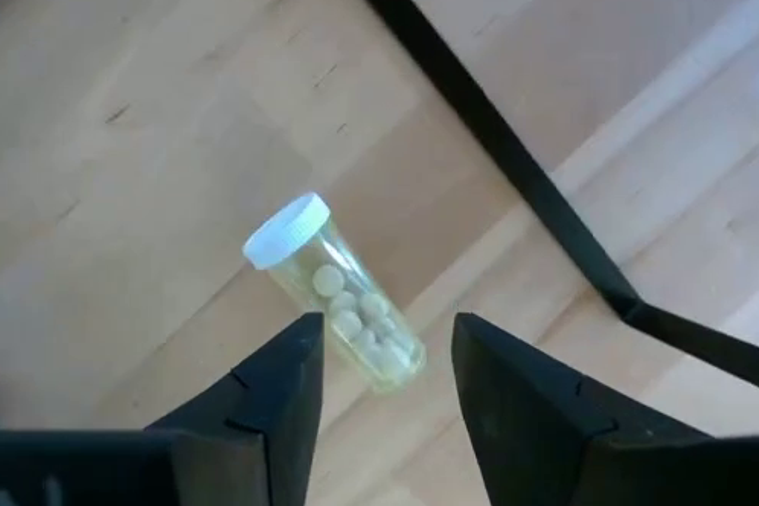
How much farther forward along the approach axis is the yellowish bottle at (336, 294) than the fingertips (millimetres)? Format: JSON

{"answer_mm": 37}

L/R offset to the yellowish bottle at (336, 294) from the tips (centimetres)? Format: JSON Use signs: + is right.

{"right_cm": -1.2}

